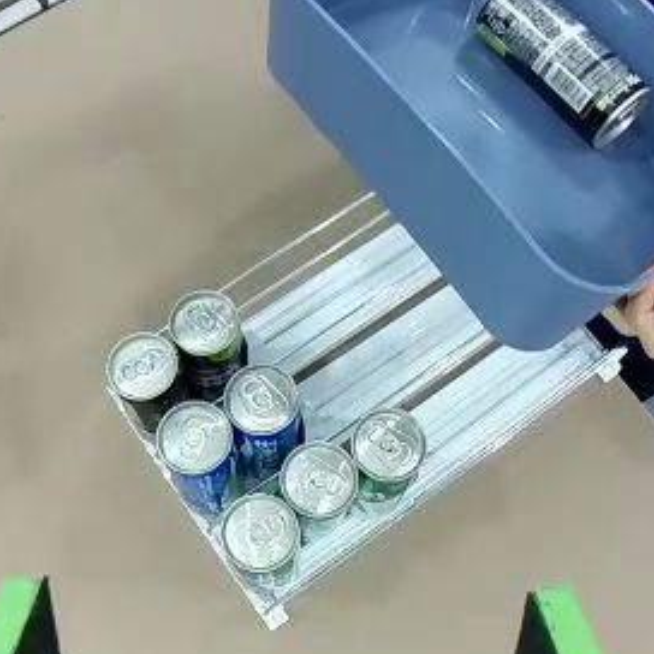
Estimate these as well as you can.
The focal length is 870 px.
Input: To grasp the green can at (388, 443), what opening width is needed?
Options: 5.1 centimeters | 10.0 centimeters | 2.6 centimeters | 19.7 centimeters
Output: 5.1 centimeters
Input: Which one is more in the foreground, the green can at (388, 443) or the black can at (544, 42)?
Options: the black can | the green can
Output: the black can
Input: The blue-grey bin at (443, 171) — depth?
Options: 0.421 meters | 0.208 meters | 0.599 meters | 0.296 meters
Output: 0.421 meters
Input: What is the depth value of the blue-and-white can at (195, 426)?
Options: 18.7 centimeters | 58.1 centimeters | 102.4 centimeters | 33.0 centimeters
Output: 58.1 centimeters
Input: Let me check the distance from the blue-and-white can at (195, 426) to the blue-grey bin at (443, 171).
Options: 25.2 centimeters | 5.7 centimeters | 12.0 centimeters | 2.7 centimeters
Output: 25.2 centimeters
